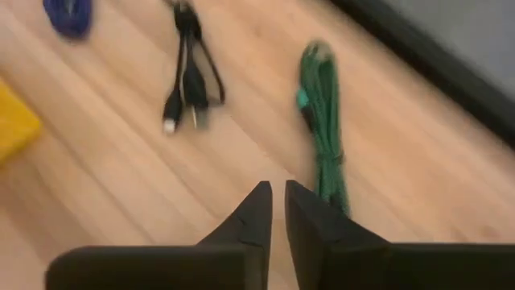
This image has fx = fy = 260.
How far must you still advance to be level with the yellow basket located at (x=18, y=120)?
6.8 cm or so.
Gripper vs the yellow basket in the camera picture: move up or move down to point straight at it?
Should be up.
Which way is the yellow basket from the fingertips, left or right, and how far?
From here, 16.6 cm left.
